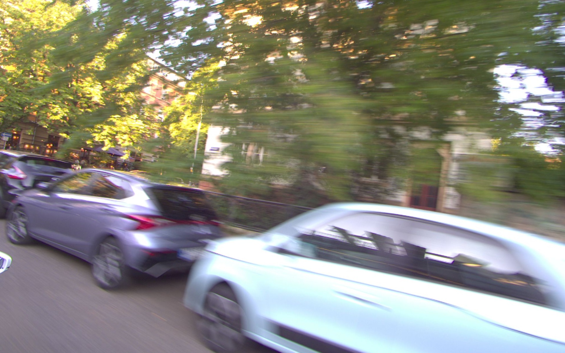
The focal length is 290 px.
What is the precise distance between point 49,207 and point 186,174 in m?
2.75

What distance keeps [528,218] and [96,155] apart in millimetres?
34785

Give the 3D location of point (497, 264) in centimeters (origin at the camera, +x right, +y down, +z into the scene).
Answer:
(205, 74, 279)

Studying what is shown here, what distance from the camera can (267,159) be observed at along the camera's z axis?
10.3 feet

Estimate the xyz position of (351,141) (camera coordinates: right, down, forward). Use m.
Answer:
(0.61, -0.37, 2.61)

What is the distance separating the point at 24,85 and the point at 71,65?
28.1 m

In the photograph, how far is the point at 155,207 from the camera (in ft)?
12.1

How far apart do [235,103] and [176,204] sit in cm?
148

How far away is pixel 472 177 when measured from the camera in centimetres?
367

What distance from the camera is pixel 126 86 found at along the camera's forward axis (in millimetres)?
5495

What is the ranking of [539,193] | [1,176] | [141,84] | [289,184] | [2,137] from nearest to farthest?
[289,184]
[539,193]
[141,84]
[1,176]
[2,137]

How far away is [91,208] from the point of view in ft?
13.0

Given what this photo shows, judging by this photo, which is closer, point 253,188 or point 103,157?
point 253,188

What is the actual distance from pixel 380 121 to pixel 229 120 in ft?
8.18

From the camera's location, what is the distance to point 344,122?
2.89 meters

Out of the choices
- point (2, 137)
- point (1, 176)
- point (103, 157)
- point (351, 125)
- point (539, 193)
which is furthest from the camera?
point (103, 157)

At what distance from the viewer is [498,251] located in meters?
2.02

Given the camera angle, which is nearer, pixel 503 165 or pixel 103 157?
pixel 503 165

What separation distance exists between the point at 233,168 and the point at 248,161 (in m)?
0.20

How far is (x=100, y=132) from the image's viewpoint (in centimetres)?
487

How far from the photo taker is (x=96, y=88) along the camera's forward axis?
2466cm

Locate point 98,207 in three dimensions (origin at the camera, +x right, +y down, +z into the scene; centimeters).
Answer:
(-247, 30, 388)

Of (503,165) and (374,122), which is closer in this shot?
(503,165)
